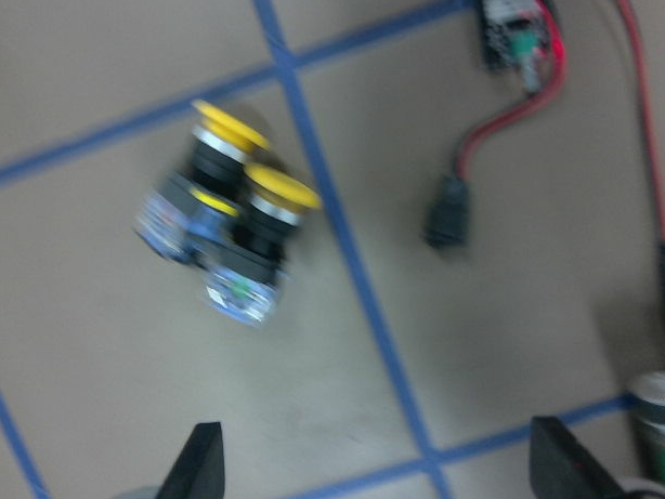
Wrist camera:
Q: Estimate, in the real 3D scene, the distance from point column 13, row 437 to point column 650, row 457.
A: ~392 mm
Q: depth from camera for point column 275, row 436
A: ~309 mm
Q: Say the depth of point column 50, row 95.
A: ~285 mm
Q: So how far away from us is point column 13, row 437 in this picture?
A: ~315 mm
Q: Camera-to-point column 61, row 13 range?
A: ~278 mm
Q: Is point column 288, row 246 less than 700 mm out from the lens? Write 1 for yes and 0 for no.
A: 1
Q: What is the distance between the camera and point column 132, row 267?
A: ~297 mm
Q: how far away is point column 650, row 457 from the camera in this shot
A: ~299 mm
